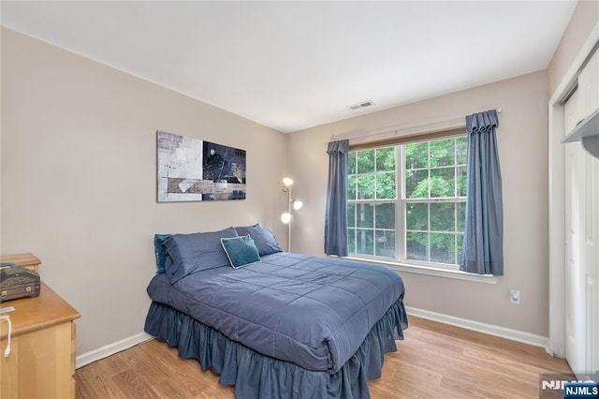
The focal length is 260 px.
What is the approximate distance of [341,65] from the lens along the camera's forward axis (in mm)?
2289

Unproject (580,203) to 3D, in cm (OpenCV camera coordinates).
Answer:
(197, 3, 181)

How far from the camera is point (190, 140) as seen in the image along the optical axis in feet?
9.42

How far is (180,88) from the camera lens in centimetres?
272

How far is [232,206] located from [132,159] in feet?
4.20

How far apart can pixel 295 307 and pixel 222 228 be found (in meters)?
1.96

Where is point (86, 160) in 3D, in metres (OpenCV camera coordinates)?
(-1.76, -0.32, 2.14)

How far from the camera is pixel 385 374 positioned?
197cm

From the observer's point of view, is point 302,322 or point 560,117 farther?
point 560,117

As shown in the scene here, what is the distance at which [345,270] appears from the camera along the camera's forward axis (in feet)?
7.71

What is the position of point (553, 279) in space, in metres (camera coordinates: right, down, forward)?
(2.14, 0.67, 2.18)

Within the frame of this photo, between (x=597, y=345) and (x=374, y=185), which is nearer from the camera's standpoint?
(x=597, y=345)

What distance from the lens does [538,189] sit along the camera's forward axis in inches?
94.3

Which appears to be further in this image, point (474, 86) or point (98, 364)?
point (474, 86)

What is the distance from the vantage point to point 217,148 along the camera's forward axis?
125 inches

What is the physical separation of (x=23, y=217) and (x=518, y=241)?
162 inches

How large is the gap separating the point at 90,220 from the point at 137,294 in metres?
0.80

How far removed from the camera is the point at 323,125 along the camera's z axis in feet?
12.8

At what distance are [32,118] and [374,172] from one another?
11.0 ft

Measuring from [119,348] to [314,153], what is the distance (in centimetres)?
320

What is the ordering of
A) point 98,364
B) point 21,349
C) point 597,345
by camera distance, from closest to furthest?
point 21,349 → point 597,345 → point 98,364

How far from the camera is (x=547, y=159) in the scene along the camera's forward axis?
92.5 inches

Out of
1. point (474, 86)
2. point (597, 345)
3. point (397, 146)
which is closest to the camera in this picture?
point (597, 345)
